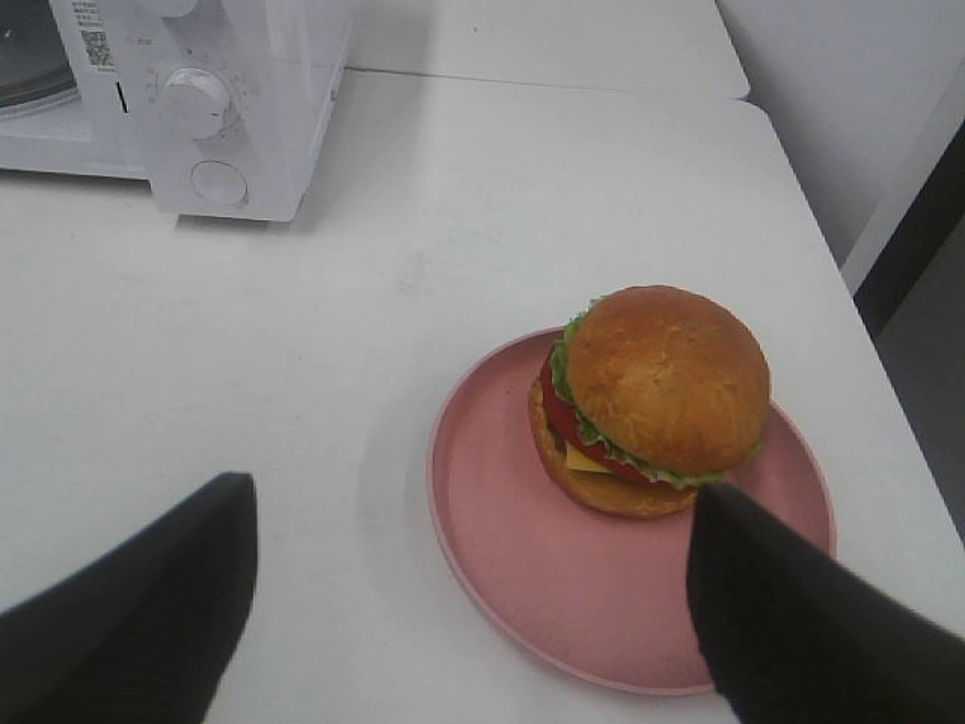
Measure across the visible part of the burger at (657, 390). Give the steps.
Real span: about 11.7 cm
Edges: (550, 476), (742, 323)
Span in the image = sqrt((742 - 550)^2 + (476 - 323)^2) = 246 px
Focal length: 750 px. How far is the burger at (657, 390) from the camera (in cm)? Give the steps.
Distance from the camera = focal length * real span / span in the image = 750 * 11.7 / 246 = 35.7 cm
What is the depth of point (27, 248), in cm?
49.9
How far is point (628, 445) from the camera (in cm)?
33.4
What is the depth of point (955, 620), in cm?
35.7
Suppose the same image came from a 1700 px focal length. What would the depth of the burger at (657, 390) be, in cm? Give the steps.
Distance from the camera = focal length * real span / span in the image = 1700 * 11.7 / 246 = 80.9 cm
